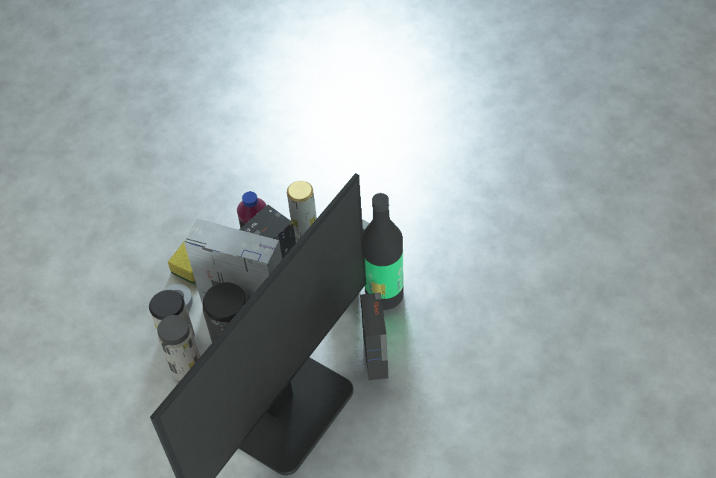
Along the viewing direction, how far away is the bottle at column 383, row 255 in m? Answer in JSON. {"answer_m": 1.99}
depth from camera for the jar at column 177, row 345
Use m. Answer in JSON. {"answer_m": 1.96}
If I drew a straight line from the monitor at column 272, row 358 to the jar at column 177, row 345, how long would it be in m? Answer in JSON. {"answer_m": 0.22}
